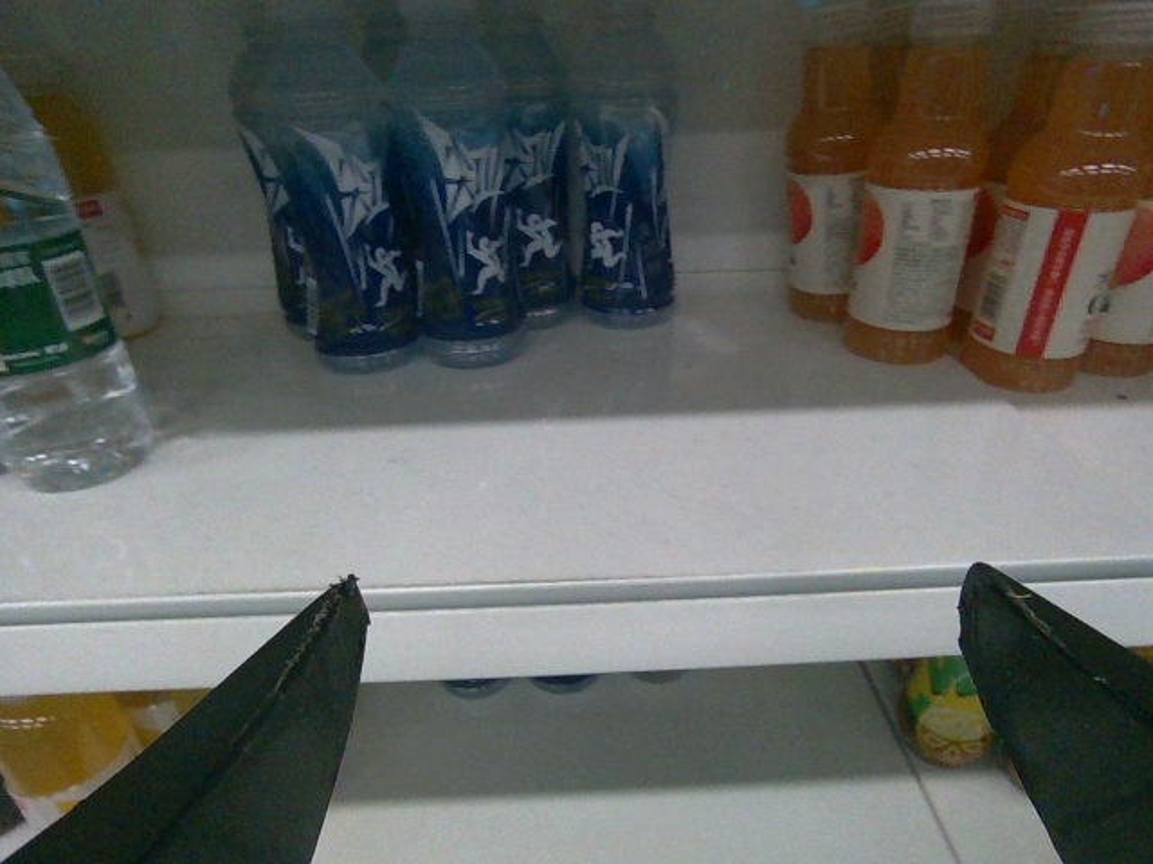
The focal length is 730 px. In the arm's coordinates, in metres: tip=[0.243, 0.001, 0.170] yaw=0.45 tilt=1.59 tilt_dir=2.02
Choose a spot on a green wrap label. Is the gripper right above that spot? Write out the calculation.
Green wrap label: at (54, 342)
Going straight down, the gripper lands: below the image
Gap right in the image ≈ -0.241 m
Gap up in the image ≈ 0.220 m
Image right, in the arm's axes = (cos(yaw), sin(yaw)) = (cos(0.45), sin(0.45)) = (0.900, 0.435)
Image up, in the arm's axes = (-sin(yaw), cos(yaw)) = (-0.435, 0.900)
Move = gap right * image right + gap up * image up = -0.241 * (0.900, 0.435) + 0.220 * (-0.435, 0.900) = (-0.313, 0.093) m
Goal = tip + move = (0.243, 0.001) + (-0.313, 0.093) = (-0.070, 0.094) m
Length of the move = sqrt((-0.313)^2 + 0.093^2) = 0.327 m
Lined up (within 0.02 m)? 0.327 >= 0.02, so no
